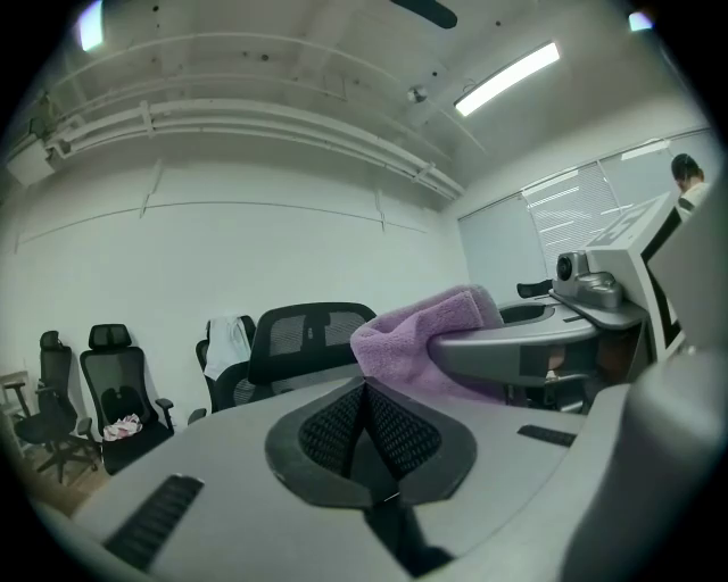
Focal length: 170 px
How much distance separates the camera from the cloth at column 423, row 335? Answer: ~11.5 cm
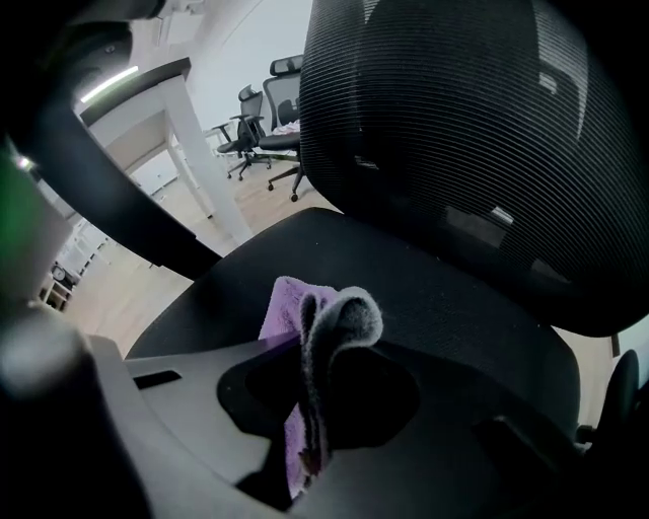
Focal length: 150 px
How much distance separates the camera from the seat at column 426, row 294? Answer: ~13.3 cm
